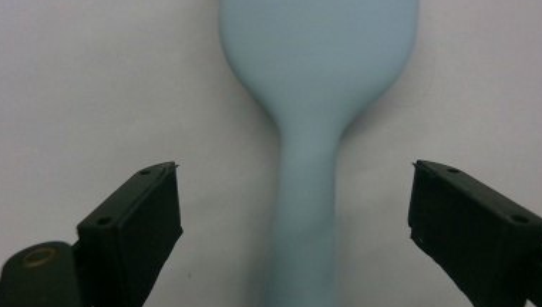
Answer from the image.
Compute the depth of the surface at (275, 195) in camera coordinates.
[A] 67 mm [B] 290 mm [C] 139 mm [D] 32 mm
C
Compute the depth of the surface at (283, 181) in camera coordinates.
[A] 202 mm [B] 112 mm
B
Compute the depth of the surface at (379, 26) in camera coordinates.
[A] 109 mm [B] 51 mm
A
